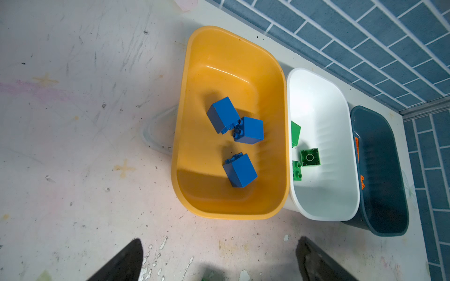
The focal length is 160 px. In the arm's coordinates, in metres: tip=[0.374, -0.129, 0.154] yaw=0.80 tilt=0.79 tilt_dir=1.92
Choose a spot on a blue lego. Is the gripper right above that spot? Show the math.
Blue lego: at (238, 167)
Spot straight below the gripper: (176, 214)
Error right in the image ≈ 0.079 m
Error up in the image ≈ 0.062 m
Image right, in the arm's axes = (cos(yaw), sin(yaw)) = (cos(0.80), sin(0.80)) = (0.697, 0.717)
Image up, in the arm's axes = (-sin(yaw), cos(yaw)) = (-0.717, 0.697)
Move = error right × image right + error up × image up = 0.079 × (0.697, 0.717) + 0.062 × (-0.717, 0.697) = (0.011, 0.100) m
Goal = tip + move = (0.374, -0.129) + (0.011, 0.100) = (0.385, -0.029) m
Length of the move = √(0.011² + 0.100²) = 0.101 m
Lined up (within 0.02 m)? 0.101 ≥ 0.02, so no
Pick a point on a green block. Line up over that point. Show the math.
Green block: at (310, 154)
Spot straight below the gripper: (176, 214)
Error right in the image ≈ 0.252 m
Error up in the image ≈ 0.095 m
Image right, in the arm's axes = (cos(yaw), sin(yaw)) = (cos(0.80), sin(0.80)) = (0.697, 0.717)
Image up, in the arm's axes = (-sin(yaw), cos(yaw)) = (-0.717, 0.697)
Move = error right × image right + error up × image up = 0.252 × (0.697, 0.717) + 0.095 × (-0.717, 0.697) = (0.108, 0.247) m
Goal = tip + move = (0.374, -0.129) + (0.108, 0.247) = (0.482, 0.118) m
Length of the move = √(0.108² + 0.247²) = 0.270 m
Lined up before the move (within 0.02 m)? 0.270 ≥ 0.02, so no
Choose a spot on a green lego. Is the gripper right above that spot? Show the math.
Green lego: at (299, 178)
Spot straight below the gripper: (176, 214)
Error right in the image ≈ 0.188 m
Error up in the image ≈ 0.049 m
Image right, in the arm's axes = (cos(yaw), sin(yaw)) = (cos(0.80), sin(0.80)) = (0.697, 0.717)
Image up, in the arm's axes = (-sin(yaw), cos(yaw)) = (-0.717, 0.697)
Move = error right × image right + error up × image up = 0.188 × (0.697, 0.717) + 0.049 × (-0.717, 0.697) = (0.096, 0.169) m
Goal = tip + move = (0.374, -0.129) + (0.096, 0.169) = (0.470, 0.040) m
Length of the move = √(0.096² + 0.169²) = 0.194 m
Lined up (within 0.02 m)? 0.194 ≥ 0.02, so no
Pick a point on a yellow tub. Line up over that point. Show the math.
Yellow tub: at (230, 67)
Spot straight below the gripper: (176, 214)
Error right in the image ≈ 0.078 m
Error up in the image ≈ 0.232 m
Image right, in the arm's axes = (cos(yaw), sin(yaw)) = (cos(0.80), sin(0.80)) = (0.697, 0.717)
Image up, in the arm's axes = (-sin(yaw), cos(yaw)) = (-0.717, 0.697)
Move = error right × image right + error up × image up = 0.078 × (0.697, 0.717) + 0.232 × (-0.717, 0.697) = (-0.112, 0.218) m
Goal = tip + move = (0.374, -0.129) + (-0.112, 0.218) = (0.262, 0.089) m
Length of the move = √((-0.112)² + 0.218²) = 0.245 m
Lined up before the move (within 0.02 m)? 0.245 ≥ 0.02, so no
